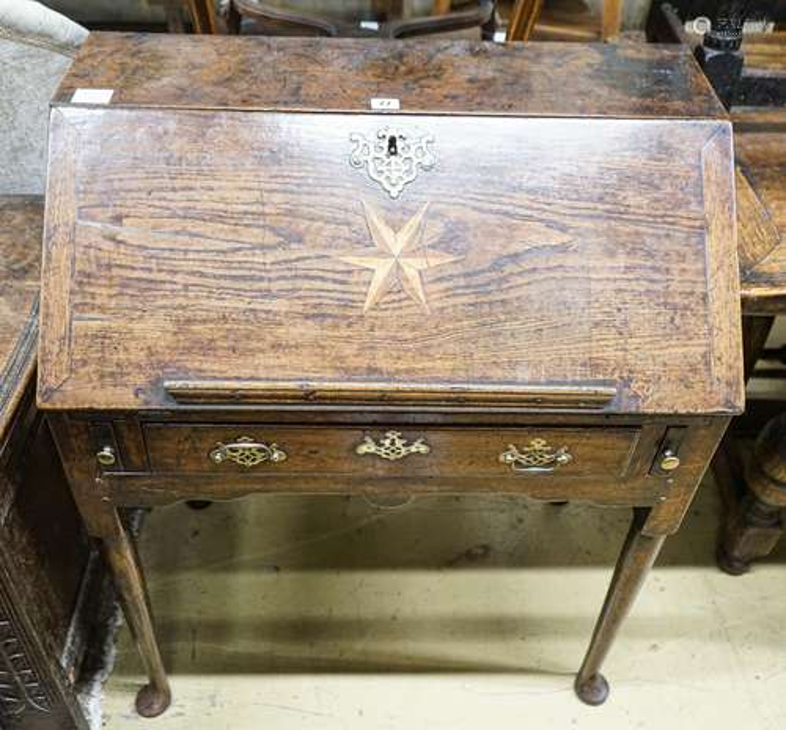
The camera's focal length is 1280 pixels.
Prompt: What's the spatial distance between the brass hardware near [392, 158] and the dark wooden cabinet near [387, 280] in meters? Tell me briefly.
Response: They're about 0.14 m apart.

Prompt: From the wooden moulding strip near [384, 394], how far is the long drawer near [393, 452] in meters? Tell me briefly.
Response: Roughly 0.11 m.

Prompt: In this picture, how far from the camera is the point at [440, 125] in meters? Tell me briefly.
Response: It's 1.43 m away.

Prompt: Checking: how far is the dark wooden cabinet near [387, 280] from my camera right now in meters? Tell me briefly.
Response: 1.40 m.

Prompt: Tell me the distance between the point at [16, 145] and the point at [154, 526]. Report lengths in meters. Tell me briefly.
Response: About 0.66 m apart.

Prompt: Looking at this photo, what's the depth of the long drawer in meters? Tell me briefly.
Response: The long drawer sits about 1.45 m away.

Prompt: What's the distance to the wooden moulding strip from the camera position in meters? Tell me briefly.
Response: 1.36 m, roughly.

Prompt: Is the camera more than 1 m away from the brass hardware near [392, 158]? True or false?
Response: True

